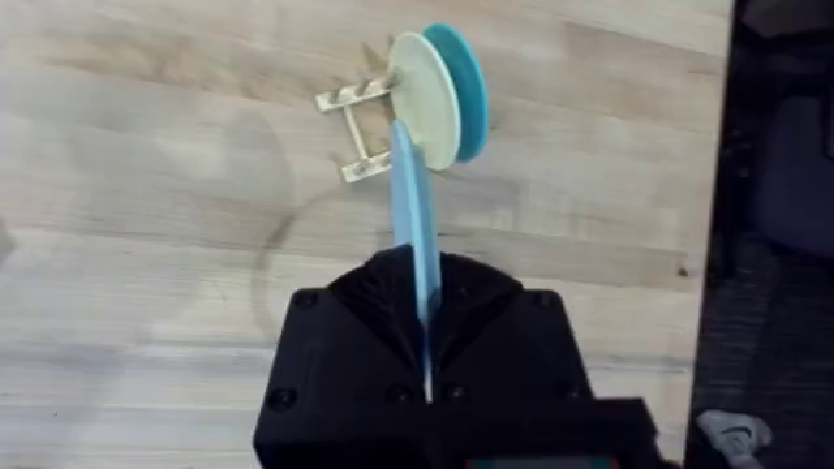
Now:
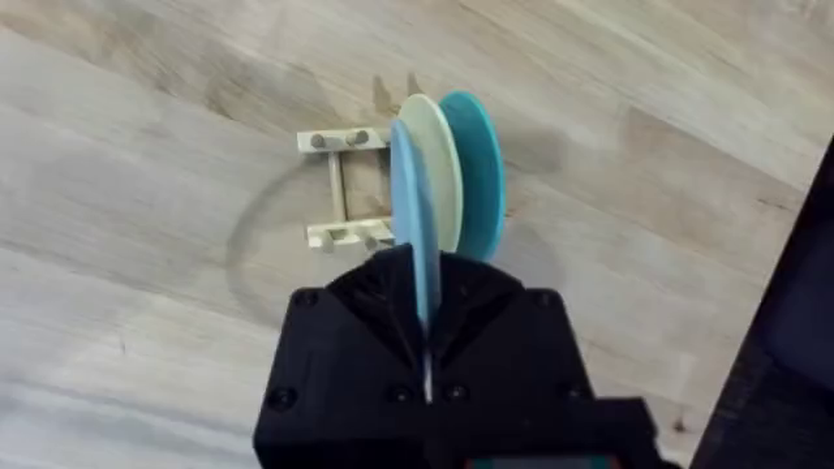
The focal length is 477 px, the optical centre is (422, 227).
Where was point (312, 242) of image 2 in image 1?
[348, 179]
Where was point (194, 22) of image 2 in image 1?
[218, 33]
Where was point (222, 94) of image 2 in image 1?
[251, 82]
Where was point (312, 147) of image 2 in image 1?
[329, 105]
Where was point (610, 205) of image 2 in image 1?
[571, 101]
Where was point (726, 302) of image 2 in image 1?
[688, 160]
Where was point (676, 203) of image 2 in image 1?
[624, 89]
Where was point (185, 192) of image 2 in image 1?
[242, 164]
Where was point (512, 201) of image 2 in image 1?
[493, 115]
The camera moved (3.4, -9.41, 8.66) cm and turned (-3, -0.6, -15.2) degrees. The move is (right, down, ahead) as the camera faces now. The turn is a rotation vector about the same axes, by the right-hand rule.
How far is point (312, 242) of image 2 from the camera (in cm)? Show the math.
Match in image 1: (348, 179)
Lens distortion: small
Corrected for the turn = (348, 179) rotated by (3, 0.6, 15.2) degrees = (371, 137)
Shift in y = 137 − 242 = -105 px
Pixels from centre = 137 − 227 = -90 px
Depth = (focal length × move down − pixels from centre × move ahead) ÷ shift = (477 × (-9.41) − (-90) × 8.66) ÷ (-105) = (-4488.57 − (-779.4)) ÷ (-105) = -3709.17 ÷ (-105) = 35.3 cm
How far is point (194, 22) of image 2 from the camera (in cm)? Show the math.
Match in image 1: (218, 33)
Lens distortion: small
Corrected for the turn = (218, 33) rotated by (3, 0.6, 15.2) degrees = (281, -43)
Shift in x = 281 − 194 = 87 px
Pixels from centre = 281 − 422 = -141 px
Depth = (focal length × move right − pixels from centre × move ahead) ÷ shift = (477 × 3.4 − (-141) × 8.66) ÷ 87 = (1621.8 − (-1221.06)) ÷ 87 = 2842.86 ÷ 87 = 32.7 cm
